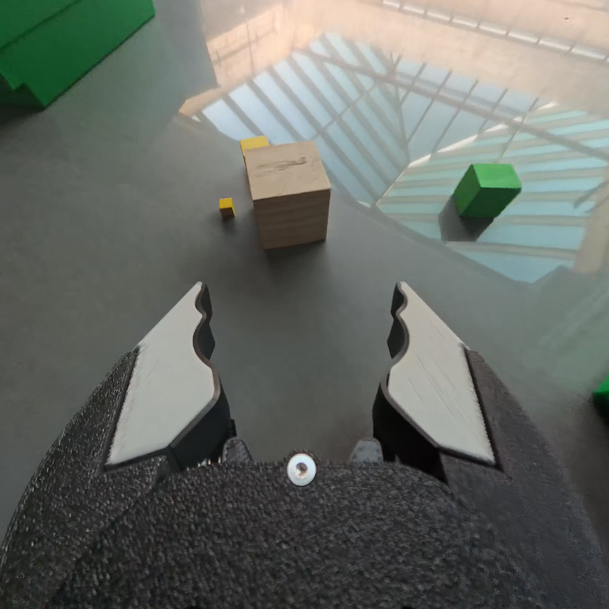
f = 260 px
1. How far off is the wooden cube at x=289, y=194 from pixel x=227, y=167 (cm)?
12.4
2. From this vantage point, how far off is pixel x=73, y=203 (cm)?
22.6
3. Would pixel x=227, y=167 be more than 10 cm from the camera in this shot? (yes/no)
yes
